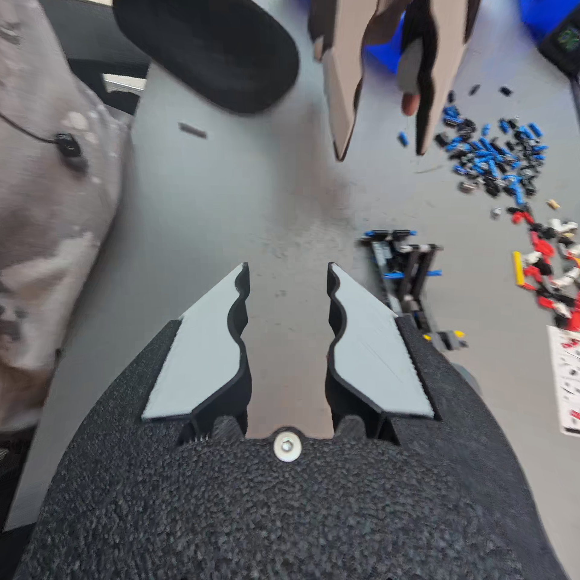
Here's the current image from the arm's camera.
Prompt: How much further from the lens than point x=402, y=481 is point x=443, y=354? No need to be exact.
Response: 19 centimeters

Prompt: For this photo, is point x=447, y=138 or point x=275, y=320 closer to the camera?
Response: Point x=275, y=320

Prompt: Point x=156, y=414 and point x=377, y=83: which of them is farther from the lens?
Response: Point x=377, y=83

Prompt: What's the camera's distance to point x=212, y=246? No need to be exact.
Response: 21 centimeters

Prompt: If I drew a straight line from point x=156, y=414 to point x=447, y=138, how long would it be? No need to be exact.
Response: 39 centimeters

